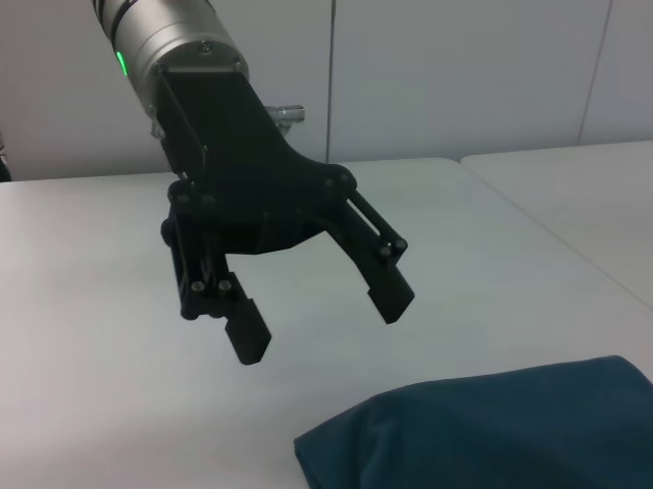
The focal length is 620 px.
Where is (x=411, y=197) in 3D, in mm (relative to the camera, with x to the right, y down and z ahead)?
(96, -60, 744)

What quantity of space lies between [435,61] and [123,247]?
0.470 metres

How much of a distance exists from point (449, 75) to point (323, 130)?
0.605 feet

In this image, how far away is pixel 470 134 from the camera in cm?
88.8

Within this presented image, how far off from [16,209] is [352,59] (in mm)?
432

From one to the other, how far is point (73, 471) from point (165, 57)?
0.800 feet

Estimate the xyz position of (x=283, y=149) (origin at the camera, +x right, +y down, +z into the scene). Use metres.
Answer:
(-0.024, -0.048, 0.302)

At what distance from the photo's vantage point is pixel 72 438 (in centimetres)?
39.0

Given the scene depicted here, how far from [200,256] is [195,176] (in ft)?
0.125

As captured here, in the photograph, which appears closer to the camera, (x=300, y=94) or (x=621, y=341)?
(x=621, y=341)

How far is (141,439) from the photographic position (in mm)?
391

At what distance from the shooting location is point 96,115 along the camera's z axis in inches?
29.57

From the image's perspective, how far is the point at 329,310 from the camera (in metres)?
0.524

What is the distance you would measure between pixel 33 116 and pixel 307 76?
331mm

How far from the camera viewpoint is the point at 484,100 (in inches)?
34.12

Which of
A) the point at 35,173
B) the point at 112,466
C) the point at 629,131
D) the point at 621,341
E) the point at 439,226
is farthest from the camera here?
the point at 629,131

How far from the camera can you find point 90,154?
0.772m

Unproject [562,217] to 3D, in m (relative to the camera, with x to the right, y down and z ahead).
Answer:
(0.261, -0.033, 0.706)

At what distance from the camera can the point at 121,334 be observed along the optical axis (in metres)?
0.483

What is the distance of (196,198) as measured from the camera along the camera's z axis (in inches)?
10.86

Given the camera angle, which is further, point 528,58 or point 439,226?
point 528,58

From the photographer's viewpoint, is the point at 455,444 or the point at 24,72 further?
the point at 24,72

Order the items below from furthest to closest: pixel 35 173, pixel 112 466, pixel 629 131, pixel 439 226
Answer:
1. pixel 629 131
2. pixel 35 173
3. pixel 439 226
4. pixel 112 466
